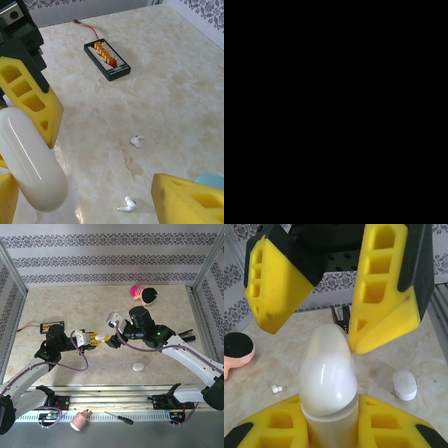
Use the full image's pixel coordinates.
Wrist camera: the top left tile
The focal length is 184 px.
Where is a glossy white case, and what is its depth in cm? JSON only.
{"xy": [31, 163], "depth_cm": 8.4}
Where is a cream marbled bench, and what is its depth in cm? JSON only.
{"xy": [159, 88], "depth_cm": 46.4}
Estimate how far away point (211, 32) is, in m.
0.567
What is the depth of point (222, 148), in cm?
37.8
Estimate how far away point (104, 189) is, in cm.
33.3
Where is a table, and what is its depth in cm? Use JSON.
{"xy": [159, 70], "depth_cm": 50.0}
